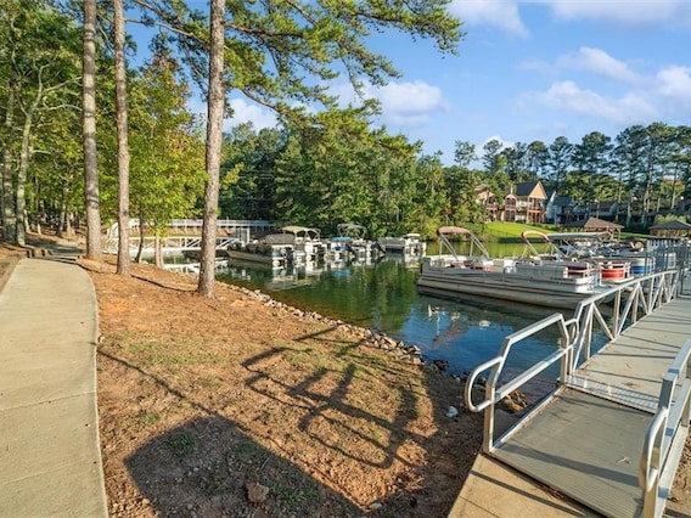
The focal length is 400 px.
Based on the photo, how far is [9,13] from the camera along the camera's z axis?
14130mm

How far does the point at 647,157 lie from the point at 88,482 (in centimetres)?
8021

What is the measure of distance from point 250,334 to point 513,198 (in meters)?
71.9

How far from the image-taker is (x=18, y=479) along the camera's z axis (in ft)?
8.70

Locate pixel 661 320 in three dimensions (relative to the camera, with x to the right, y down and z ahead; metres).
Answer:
(6.17, 1.20, 7.67)

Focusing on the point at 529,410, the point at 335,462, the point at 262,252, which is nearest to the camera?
the point at 335,462

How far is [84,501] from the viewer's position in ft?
8.21

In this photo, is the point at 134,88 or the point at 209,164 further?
the point at 134,88

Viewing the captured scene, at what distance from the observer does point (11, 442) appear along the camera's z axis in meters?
3.05

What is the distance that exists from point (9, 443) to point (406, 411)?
3722mm

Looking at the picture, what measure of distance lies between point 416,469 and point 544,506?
119 cm

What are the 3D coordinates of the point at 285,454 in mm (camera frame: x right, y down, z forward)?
(-533, 1731, 3532)

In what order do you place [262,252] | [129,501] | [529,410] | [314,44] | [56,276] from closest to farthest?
[129,501]
[529,410]
[314,44]
[56,276]
[262,252]

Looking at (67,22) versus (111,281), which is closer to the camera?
(111,281)

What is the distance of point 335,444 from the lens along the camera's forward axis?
3.81 meters

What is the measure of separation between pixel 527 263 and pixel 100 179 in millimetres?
17018

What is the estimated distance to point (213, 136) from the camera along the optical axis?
8.51 metres

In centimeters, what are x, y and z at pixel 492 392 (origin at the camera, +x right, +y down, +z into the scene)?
(125, 114, 338)

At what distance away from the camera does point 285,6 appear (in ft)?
27.7

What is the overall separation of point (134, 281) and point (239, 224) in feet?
128

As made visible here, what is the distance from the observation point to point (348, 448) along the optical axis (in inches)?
149

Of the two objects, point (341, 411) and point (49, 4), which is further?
point (49, 4)

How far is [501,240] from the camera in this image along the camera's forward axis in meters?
52.7
